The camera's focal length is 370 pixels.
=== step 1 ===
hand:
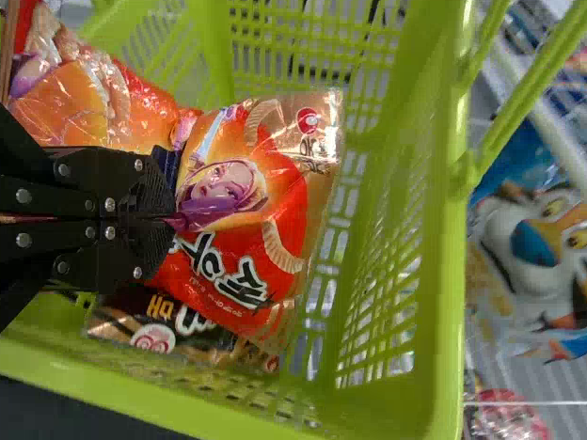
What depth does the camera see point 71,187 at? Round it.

0.12 m

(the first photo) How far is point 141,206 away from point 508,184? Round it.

0.40 m

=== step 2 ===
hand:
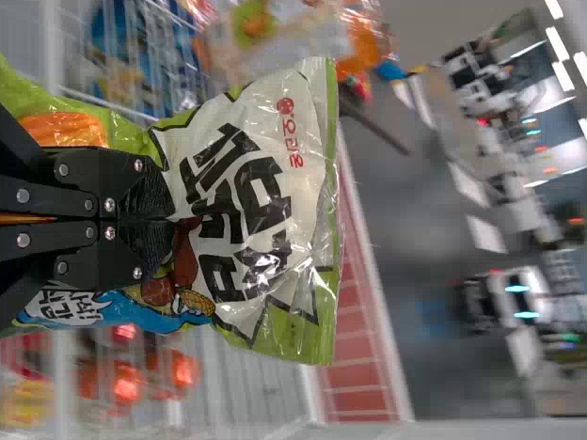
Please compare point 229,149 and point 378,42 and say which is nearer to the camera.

point 229,149

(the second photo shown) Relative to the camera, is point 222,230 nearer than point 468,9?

yes

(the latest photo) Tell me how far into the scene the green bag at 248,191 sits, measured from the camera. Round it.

0.18 m

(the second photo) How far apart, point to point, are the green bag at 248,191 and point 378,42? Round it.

0.25 m

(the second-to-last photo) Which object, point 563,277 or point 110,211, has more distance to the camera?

point 563,277

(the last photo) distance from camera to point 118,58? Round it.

0.50 m

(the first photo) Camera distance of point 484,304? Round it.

0.42 m

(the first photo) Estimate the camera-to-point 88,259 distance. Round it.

0.12 m

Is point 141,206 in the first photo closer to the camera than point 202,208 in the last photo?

yes

